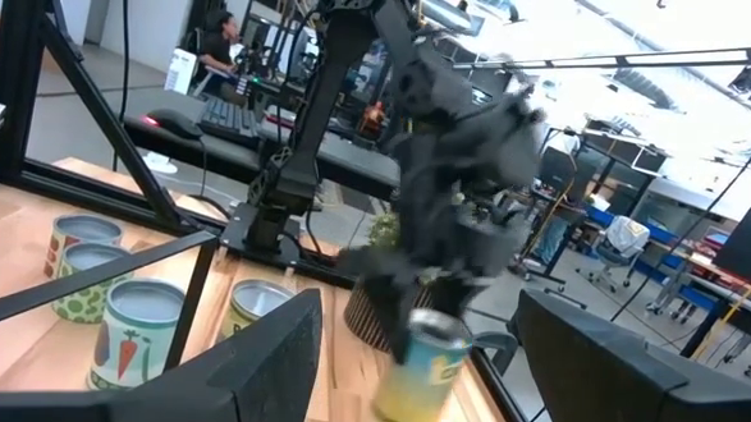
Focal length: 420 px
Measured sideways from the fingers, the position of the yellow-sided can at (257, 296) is 134 mm left.
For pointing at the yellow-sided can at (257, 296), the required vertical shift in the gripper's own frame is down.
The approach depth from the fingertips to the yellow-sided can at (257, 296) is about 252 mm.
